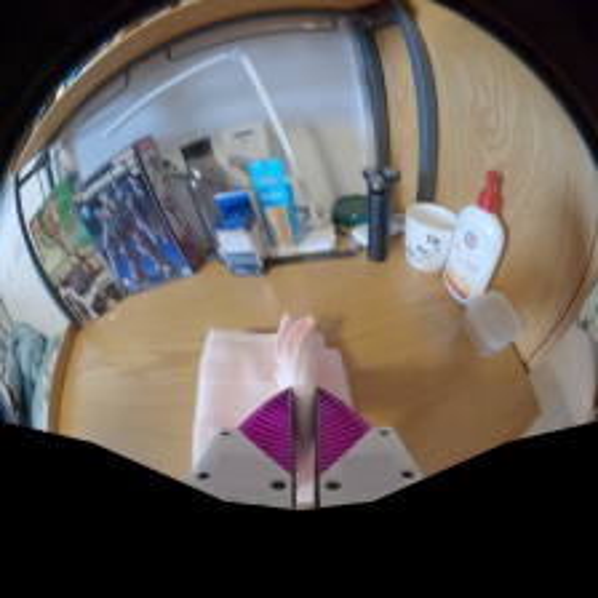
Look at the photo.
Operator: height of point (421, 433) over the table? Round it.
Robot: It's 0cm up.
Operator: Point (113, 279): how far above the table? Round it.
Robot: It's 7cm up.
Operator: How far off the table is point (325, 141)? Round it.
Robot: Its height is 17cm.
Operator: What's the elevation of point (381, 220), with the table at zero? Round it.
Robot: It's 8cm up.
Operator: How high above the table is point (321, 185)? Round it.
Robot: It's 6cm up.
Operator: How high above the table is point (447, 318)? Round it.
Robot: It's 0cm up.
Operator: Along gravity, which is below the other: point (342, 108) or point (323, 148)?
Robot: Point (323, 148) is lower.
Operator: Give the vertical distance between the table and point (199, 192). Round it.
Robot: Its height is 16cm.
